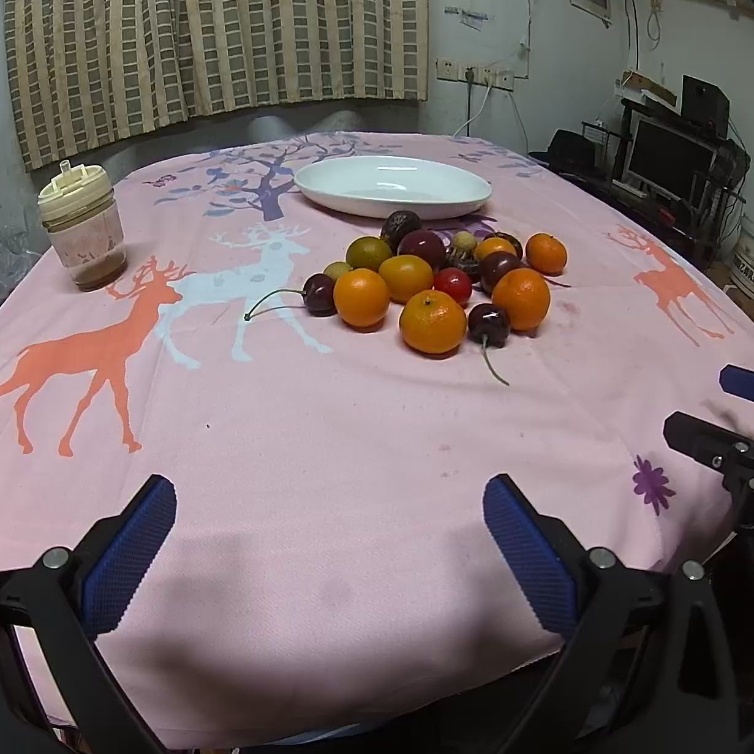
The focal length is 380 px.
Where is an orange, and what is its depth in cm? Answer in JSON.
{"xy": [433, 321], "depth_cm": 21.9}
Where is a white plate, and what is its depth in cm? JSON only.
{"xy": [356, 185], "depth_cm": 48.9}
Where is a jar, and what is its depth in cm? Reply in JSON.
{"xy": [80, 215], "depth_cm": 27.7}
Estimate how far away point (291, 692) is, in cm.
9.8
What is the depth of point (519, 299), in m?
0.227
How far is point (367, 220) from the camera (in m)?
0.392
